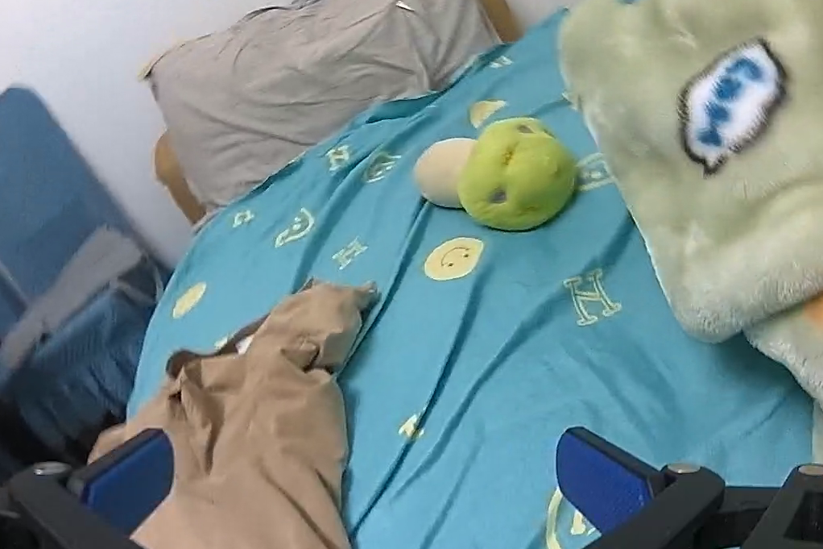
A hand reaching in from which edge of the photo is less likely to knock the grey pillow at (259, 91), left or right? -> right
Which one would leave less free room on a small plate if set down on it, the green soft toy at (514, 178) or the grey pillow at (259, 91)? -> the grey pillow
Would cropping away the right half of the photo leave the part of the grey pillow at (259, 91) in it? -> yes
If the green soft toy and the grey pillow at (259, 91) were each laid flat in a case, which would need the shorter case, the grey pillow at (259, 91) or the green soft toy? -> the green soft toy
